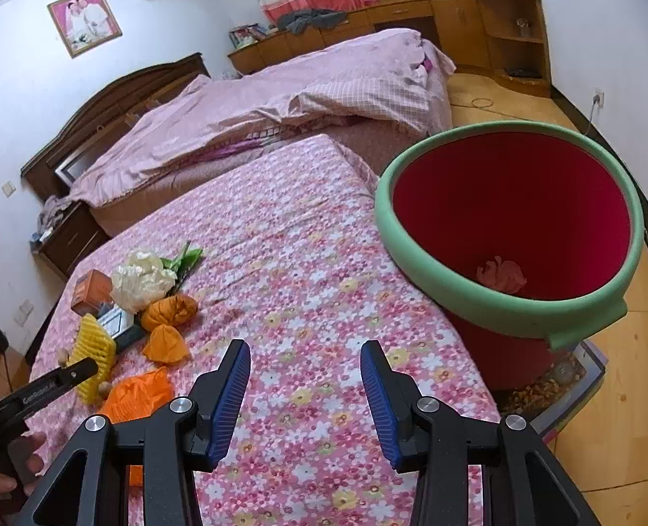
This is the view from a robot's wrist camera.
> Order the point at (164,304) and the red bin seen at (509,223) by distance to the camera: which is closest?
Pretty sure it's the point at (164,304).
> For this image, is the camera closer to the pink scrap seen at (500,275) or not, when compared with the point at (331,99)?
yes
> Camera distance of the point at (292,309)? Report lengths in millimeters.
Approximately 219 millimeters.
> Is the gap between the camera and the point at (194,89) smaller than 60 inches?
no
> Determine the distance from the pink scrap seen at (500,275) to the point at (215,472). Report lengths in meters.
They're about 0.419 meters apart.
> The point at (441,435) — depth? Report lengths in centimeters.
Roughly 6.4 centimeters from the viewpoint.
